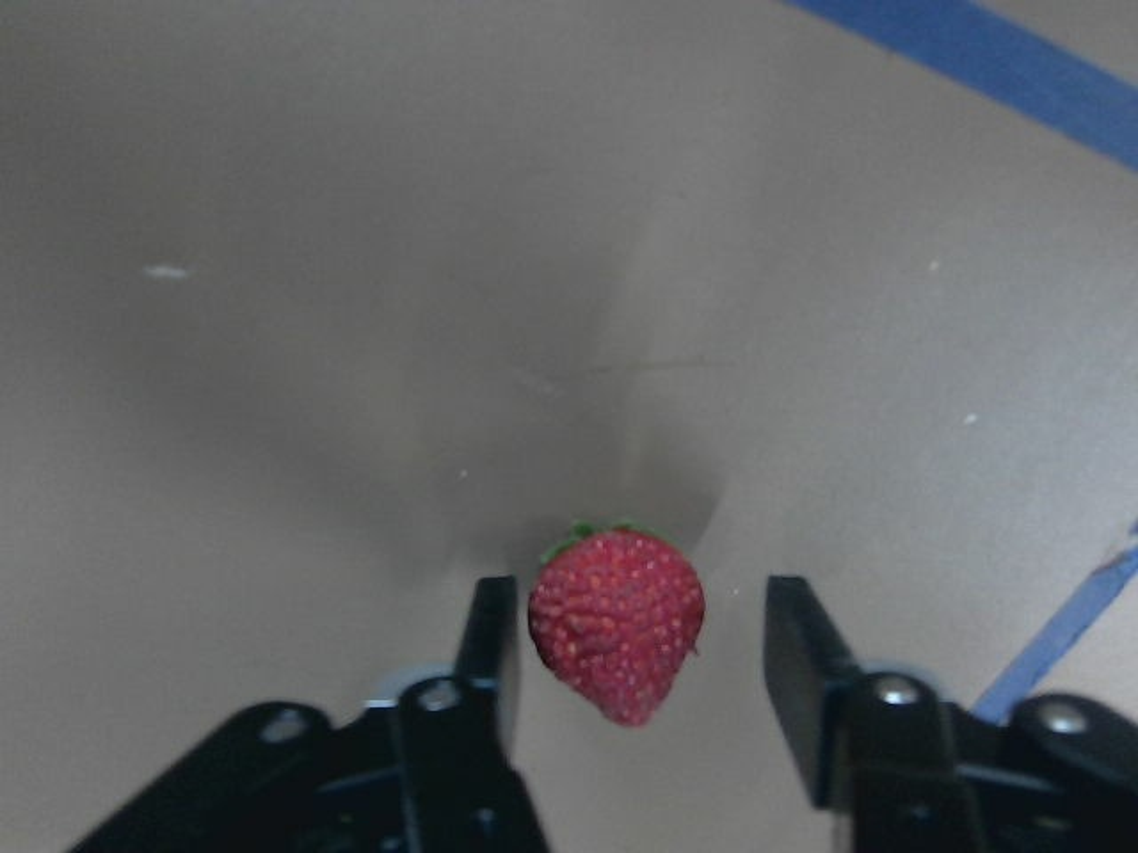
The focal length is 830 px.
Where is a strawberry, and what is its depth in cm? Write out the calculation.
Position in the image: (617, 596)
Edges: (543, 559), (682, 663)
Apparent size = sqrt((682 - 543)^2 + (663 - 559)^2) = 174 px
Actual size: about 3.0 cm
Distance = focal length * actual size / apparent size = 830 * 3.0 / 174 = 14.3 cm
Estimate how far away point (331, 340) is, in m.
0.134
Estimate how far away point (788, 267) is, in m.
0.133
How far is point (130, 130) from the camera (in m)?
0.116
